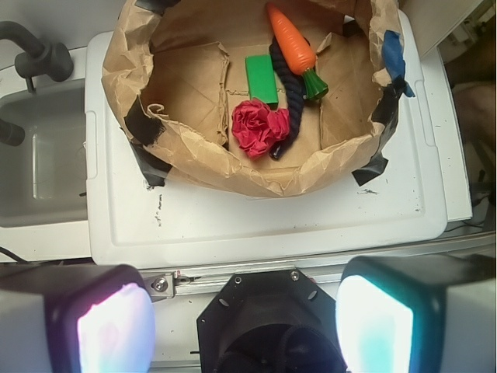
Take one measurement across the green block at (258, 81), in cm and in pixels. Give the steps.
Real size ≈ 3.1 cm
Edge pixels: (248, 83), (276, 80)
Apparent size = √((276 − 248)² + (83 − 80)²) = 28 px
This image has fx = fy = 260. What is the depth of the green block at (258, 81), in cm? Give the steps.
Depth = focal length × real size / apparent size = 260 × 3.1 / 28 = 28.8 cm
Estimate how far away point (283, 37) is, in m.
0.270
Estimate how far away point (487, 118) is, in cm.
49.6
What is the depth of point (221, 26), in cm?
29.8
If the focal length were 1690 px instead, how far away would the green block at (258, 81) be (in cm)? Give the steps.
Depth = focal length × real size / apparent size = 1690 × 3.1 / 28 = 187.1 cm
